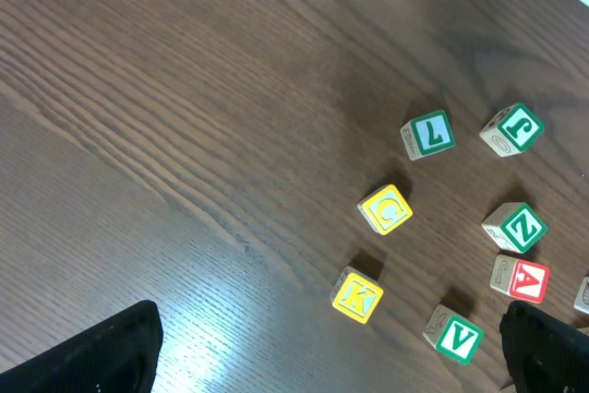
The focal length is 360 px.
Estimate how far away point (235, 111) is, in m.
0.300
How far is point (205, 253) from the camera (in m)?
0.294
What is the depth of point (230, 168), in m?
0.298
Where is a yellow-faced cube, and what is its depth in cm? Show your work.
Location: (385, 209)
Edge pixels: (367, 222), (402, 197)
Apparent size = sqrt((402 - 367)^2 + (222 - 197)^2) = 43 px
Actual size ≈ 3.3 cm
Depth = focal length * actual size / apparent size = 360 * 3.3 / 43 = 27.6 cm
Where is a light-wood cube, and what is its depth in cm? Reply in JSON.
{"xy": [514, 129], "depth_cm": 28.4}
